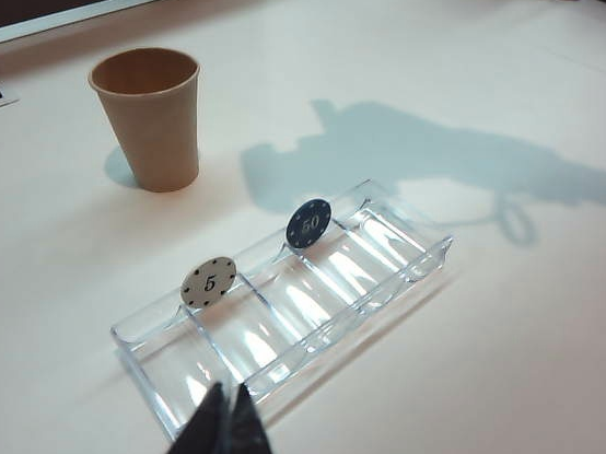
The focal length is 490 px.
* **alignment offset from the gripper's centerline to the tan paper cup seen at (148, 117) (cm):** left by 8 / down by 3
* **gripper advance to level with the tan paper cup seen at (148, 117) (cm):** 26
